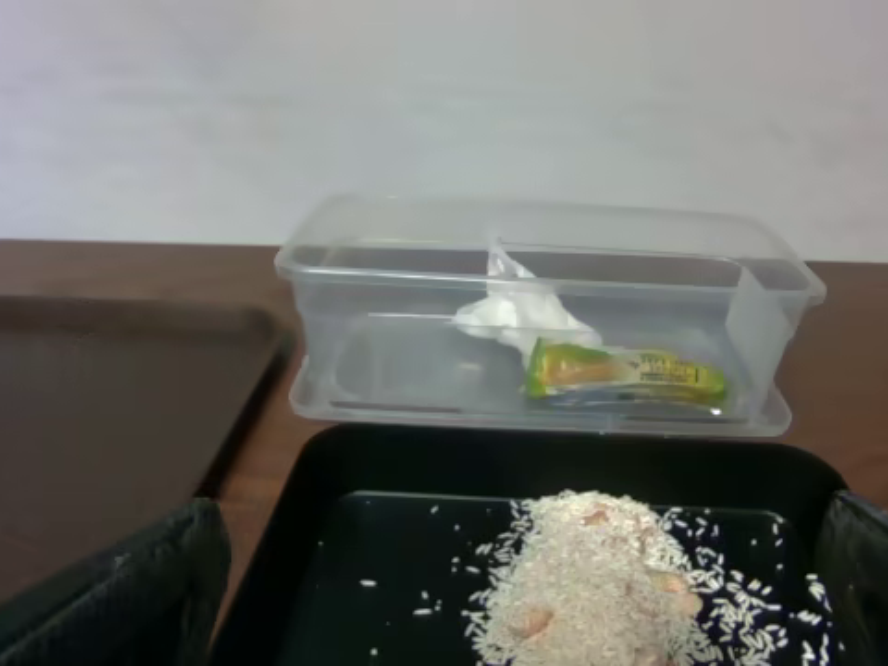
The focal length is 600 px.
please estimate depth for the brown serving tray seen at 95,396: 38.2 centimetres
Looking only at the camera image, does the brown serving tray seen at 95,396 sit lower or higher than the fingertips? higher
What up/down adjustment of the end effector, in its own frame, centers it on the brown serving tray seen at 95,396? down by 12.6 centimetres
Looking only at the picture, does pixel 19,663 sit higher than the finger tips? no
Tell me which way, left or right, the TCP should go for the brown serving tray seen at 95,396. left
